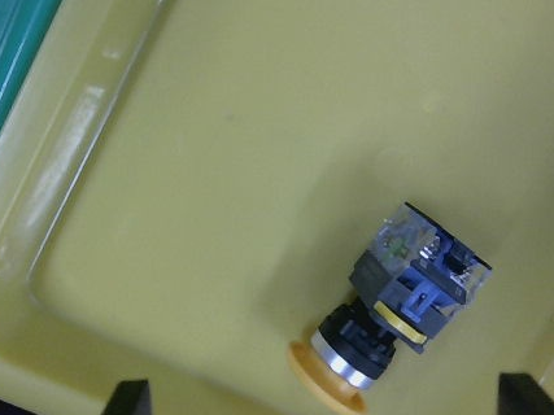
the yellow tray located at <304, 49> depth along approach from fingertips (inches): 3.1
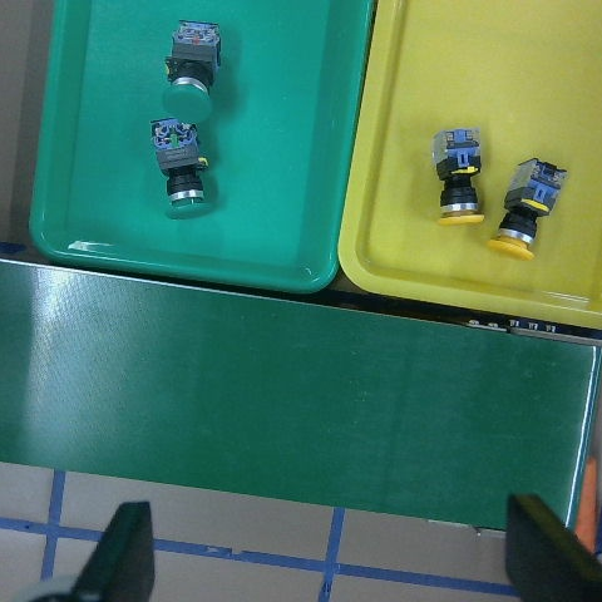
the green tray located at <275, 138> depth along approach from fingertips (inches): 14.1
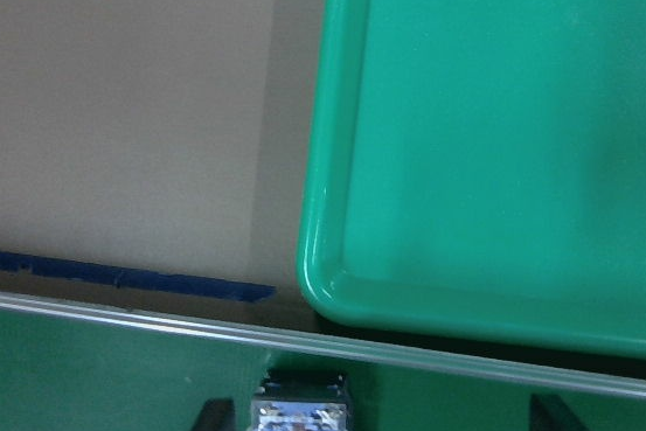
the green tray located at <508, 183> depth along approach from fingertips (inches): 5.0
